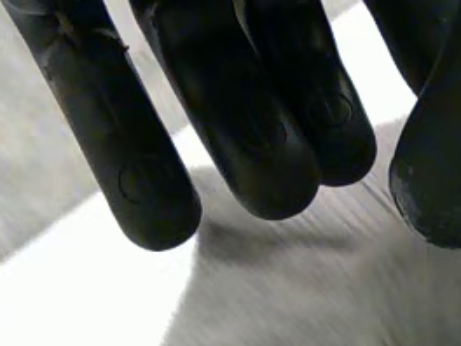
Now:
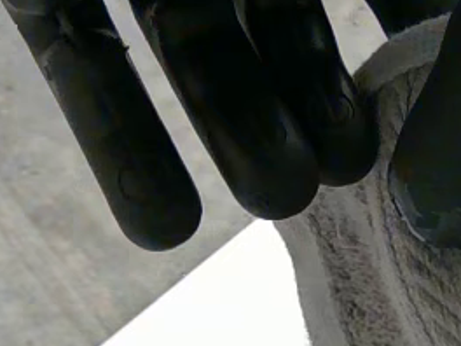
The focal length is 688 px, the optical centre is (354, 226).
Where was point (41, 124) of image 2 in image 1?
out of view
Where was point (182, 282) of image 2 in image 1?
[81, 210]
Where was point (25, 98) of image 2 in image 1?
out of view
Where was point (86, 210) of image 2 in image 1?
out of view
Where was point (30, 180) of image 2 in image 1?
out of view
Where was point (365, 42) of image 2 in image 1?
out of view
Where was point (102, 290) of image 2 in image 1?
out of view
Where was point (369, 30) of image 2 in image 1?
out of view
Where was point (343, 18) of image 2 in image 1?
out of view
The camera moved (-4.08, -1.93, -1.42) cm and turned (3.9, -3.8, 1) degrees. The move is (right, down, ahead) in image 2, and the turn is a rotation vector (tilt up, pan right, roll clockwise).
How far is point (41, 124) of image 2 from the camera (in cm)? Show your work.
In image 1: out of view, so can't triangulate
Depth by eye ≈ 55.1 cm
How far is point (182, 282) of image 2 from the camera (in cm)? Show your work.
In image 1: (81, 210)
Lens distortion: small
Without the rotation = (81, 210) rotated by (-3.9, 3.8, -1) degrees = (132, 261)
Disparity in x = 132 − 182 = -50 px
Pixels from centre = 132 − 354 = -222 px
Depth = (focal length × move right − pixels from centre × move ahead) / disparity = (688 × (-4.08) − (-222) × (-1.42)) / (-50) = (-2807.04 − 315.24) / (-50) = -3122.28 / (-50) = 62.4 cm
